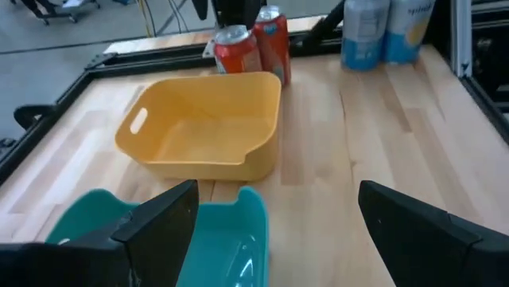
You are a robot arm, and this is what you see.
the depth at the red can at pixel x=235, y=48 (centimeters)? ~35 cm
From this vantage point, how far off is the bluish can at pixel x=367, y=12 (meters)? ~0.39 m
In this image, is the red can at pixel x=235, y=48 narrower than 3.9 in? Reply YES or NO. YES
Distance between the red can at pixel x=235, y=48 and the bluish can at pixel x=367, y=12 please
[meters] ~0.21 m
